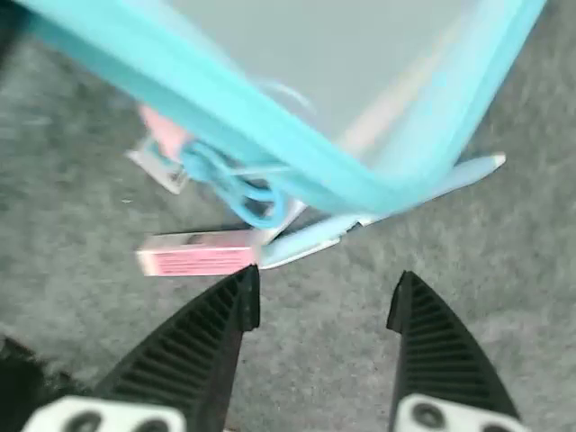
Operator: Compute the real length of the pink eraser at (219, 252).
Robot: 6.7 cm
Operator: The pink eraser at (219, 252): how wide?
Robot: 2.2 cm
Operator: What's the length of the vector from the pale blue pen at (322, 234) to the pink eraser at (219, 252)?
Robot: 5.3 cm
